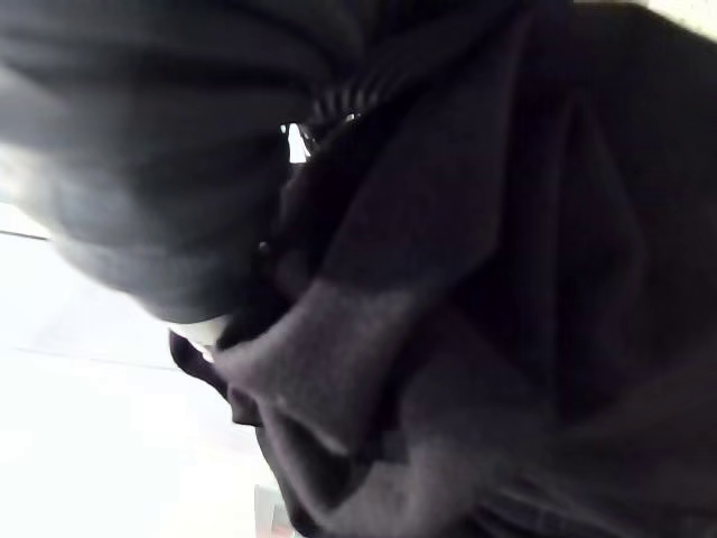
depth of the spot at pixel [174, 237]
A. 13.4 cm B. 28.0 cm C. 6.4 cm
C.

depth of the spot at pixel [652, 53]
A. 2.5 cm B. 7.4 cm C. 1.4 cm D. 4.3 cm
B.

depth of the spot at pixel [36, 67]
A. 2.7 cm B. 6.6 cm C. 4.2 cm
C.

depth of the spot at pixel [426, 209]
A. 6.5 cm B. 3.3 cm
A.

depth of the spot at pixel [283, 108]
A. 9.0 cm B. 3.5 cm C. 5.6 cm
C.

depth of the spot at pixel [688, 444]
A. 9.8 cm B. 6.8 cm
B.

